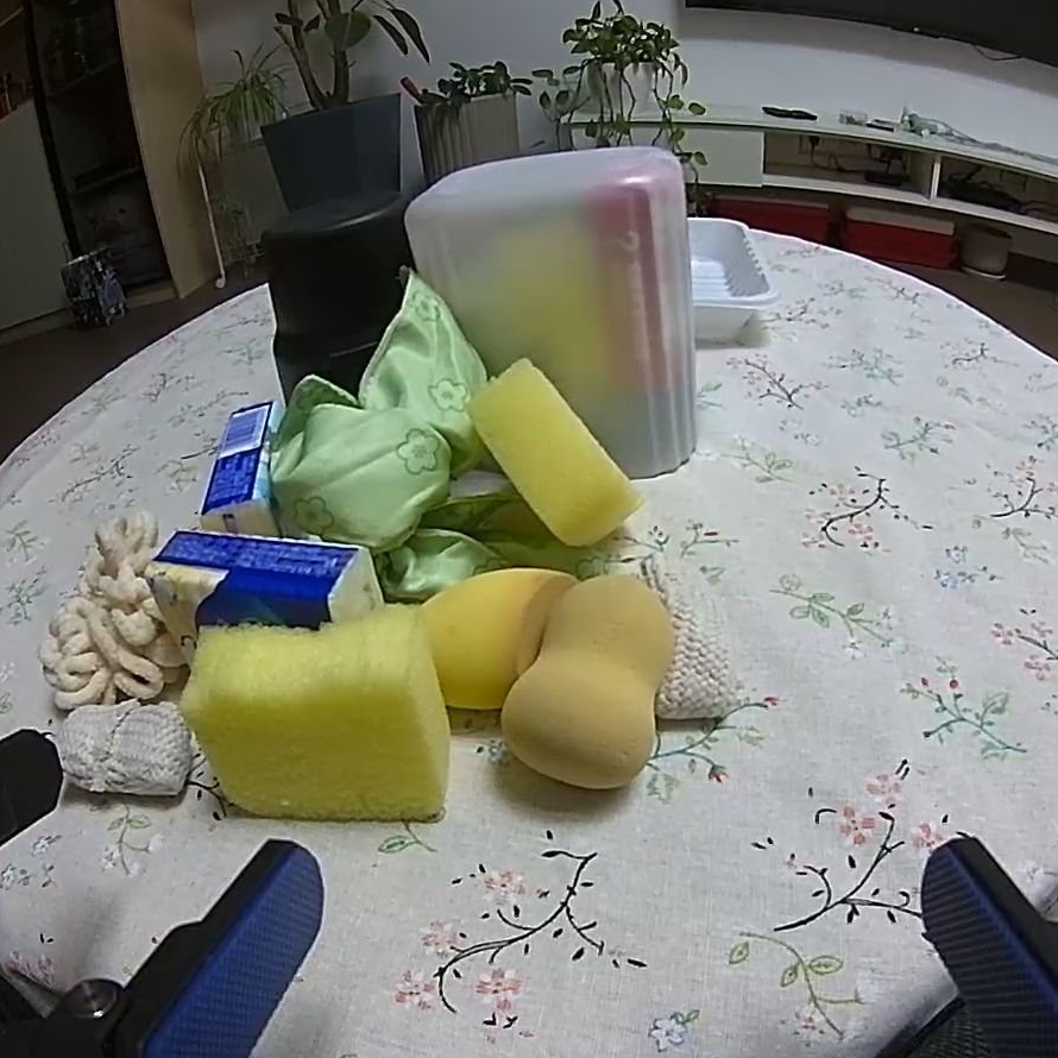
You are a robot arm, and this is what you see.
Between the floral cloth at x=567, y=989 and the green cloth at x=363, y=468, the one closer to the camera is the floral cloth.
